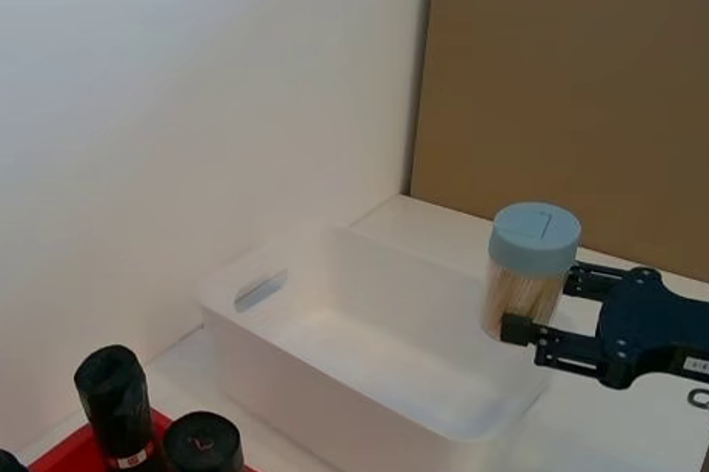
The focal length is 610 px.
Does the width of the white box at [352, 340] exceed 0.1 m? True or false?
true
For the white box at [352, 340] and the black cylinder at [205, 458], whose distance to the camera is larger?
white box
